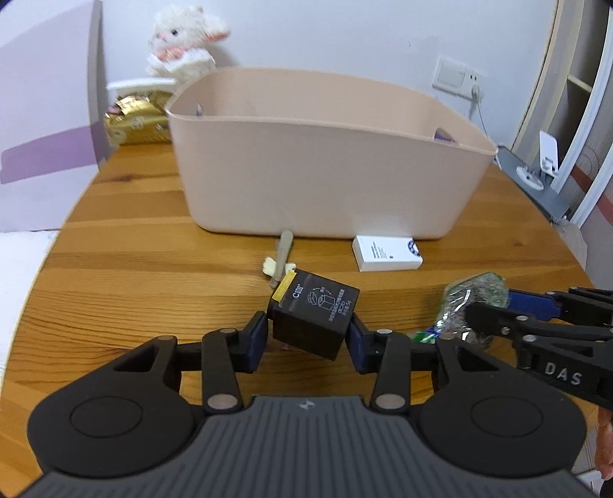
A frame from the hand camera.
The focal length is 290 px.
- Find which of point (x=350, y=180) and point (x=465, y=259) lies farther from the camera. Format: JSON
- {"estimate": "point (x=465, y=259)"}
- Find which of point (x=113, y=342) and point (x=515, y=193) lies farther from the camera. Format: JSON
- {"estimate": "point (x=515, y=193)"}
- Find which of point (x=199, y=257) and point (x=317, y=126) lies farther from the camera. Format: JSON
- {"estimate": "point (x=199, y=257)"}
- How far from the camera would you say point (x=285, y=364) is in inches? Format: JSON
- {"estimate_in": 7.3}
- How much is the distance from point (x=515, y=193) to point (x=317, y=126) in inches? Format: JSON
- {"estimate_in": 18.2}
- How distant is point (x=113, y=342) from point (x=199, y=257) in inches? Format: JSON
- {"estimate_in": 4.2}
